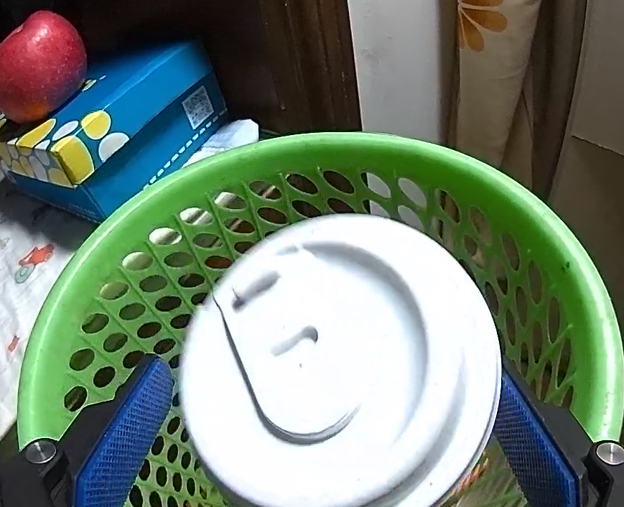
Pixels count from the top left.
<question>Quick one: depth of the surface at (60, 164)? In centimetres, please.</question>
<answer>25.5 centimetres.</answer>
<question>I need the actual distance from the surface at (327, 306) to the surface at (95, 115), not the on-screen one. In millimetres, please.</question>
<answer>244 millimetres.</answer>
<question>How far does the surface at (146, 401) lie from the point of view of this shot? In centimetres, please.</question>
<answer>10.2 centimetres.</answer>
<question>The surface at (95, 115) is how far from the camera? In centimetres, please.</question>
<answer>26.8 centimetres.</answer>
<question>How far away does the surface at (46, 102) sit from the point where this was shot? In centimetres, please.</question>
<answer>28.4 centimetres.</answer>
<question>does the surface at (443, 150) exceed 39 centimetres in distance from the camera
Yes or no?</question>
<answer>No.</answer>
